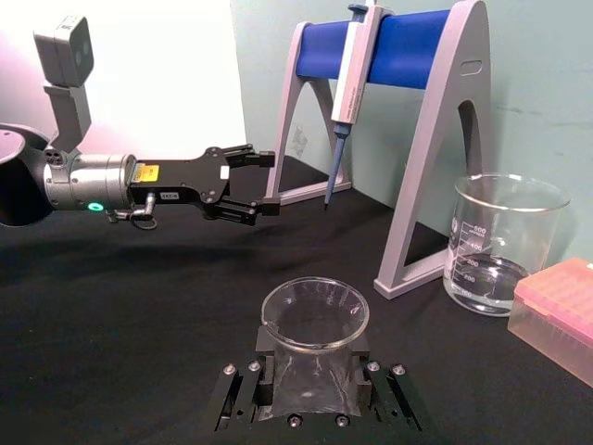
Prompt: In this photo, does the point at (260, 275) lie less than 40 inches from the point the shot was taken from? (Y/N)
Response: Y.

Prompt: Please compute the straight-line distance between the point at (284, 428) and the point at (56, 371). Answer in a sentence.
Response: The distance separating the point at (284, 428) and the point at (56, 371) is roughly 12.0 inches.

Prompt: what is distance between the point at (260, 275) and the point at (233, 76)
Answer in a sentence.
Response: Measured in 3D, the distance from the point at (260, 275) to the point at (233, 76) is 31.6 inches.

Prompt: What's the 3D distance the point at (246, 333) to the point at (307, 300)? Answer in a sentence.
Response: Going straight from the point at (246, 333) to the point at (307, 300) covers 8.1 inches.

Prompt: quick check: the point at (284, 428) or the point at (190, 35) closer to cam? Answer in a sentence.
Response: Of the point at (284, 428) and the point at (190, 35), the lower depth value goes to the point at (284, 428).

Prompt: In terms of depth, which comes first from the camera: the point at (307, 300) or the point at (246, 333)? Answer in a sentence.
Response: Measured from the camera, the closer of the point at (307, 300) and the point at (246, 333) is the point at (307, 300).

